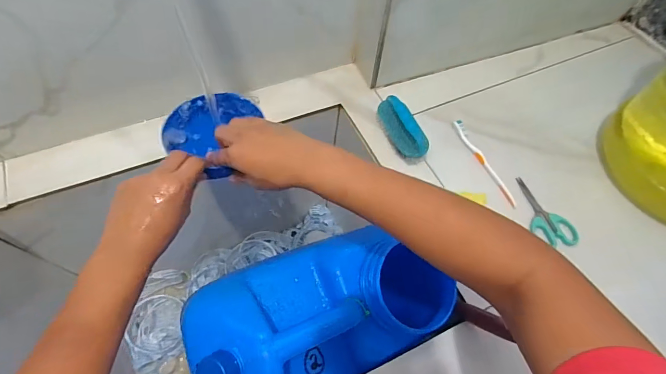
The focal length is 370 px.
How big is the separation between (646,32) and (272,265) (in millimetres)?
885

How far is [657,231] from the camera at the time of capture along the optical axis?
59.4 centimetres

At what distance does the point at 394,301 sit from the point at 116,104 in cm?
54.8

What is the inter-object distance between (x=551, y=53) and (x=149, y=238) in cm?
76.2

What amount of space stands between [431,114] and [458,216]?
0.389m

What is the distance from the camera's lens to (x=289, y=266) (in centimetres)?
47.0

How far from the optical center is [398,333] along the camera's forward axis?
1.454 ft

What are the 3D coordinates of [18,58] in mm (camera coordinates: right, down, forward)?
(-385, -157, 454)

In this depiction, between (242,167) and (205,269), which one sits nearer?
(242,167)

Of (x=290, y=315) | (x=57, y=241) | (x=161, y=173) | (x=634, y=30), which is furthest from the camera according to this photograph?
(x=634, y=30)

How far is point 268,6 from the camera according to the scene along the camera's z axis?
1.825 ft

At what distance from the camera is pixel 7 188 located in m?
0.542

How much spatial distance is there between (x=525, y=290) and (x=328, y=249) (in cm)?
25.7

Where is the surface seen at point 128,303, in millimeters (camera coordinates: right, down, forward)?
(-178, 102, 324)

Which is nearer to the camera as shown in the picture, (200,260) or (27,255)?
(27,255)

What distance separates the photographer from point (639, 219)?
60.3cm

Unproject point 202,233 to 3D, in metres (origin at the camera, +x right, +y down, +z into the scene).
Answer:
(-0.310, 0.111, 0.884)

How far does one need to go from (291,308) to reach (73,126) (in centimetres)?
44.4

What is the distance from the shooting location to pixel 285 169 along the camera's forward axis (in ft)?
1.189

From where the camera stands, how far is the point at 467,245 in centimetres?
29.3

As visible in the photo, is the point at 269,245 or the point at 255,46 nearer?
the point at 255,46

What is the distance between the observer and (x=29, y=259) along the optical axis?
612 mm

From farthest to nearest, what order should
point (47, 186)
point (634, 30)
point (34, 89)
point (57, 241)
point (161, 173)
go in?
point (634, 30) > point (57, 241) > point (47, 186) > point (34, 89) > point (161, 173)
